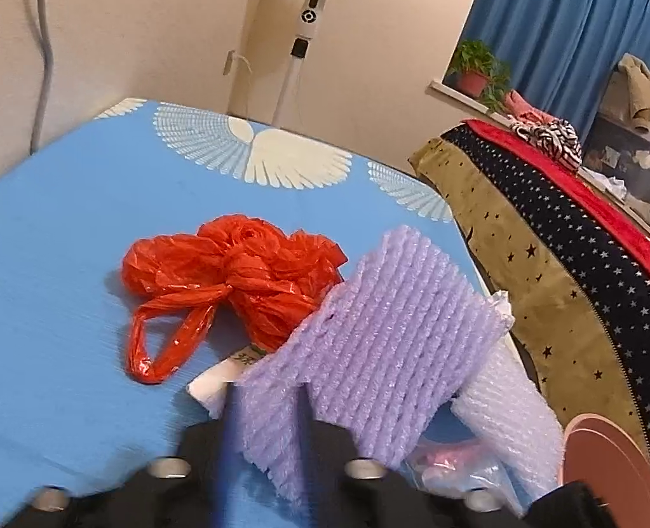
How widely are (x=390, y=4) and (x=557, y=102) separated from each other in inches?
56.54

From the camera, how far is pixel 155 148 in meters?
0.383

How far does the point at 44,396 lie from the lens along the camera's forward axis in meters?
0.136

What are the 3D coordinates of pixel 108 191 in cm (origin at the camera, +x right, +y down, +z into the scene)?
(-17.6, -6.4, 28.6)

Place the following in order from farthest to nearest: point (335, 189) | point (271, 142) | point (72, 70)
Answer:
1. point (271, 142)
2. point (335, 189)
3. point (72, 70)

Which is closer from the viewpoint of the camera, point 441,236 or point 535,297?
point 441,236

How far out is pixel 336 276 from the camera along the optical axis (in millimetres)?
206

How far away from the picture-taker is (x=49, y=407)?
0.134 m

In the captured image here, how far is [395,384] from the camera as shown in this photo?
0.169 meters

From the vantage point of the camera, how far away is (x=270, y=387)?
0.152 metres

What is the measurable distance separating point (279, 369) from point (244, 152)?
1.148 ft

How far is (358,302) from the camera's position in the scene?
18.1cm

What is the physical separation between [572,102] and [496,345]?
260.4 cm

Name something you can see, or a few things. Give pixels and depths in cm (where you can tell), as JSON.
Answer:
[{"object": "purple foam net", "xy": [382, 346]}, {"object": "wall cable", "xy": [42, 10]}, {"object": "clear wrapper", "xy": [452, 460]}, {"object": "starred cover", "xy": [617, 295]}, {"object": "crumpled orange plastic bag", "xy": [230, 276], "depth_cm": 19.9}]

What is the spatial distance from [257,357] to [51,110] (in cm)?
33.2

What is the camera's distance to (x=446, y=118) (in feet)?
5.083

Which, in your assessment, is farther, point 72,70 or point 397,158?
point 397,158

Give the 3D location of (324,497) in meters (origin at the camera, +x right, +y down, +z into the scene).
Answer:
(0.001, 0.050, 0.073)
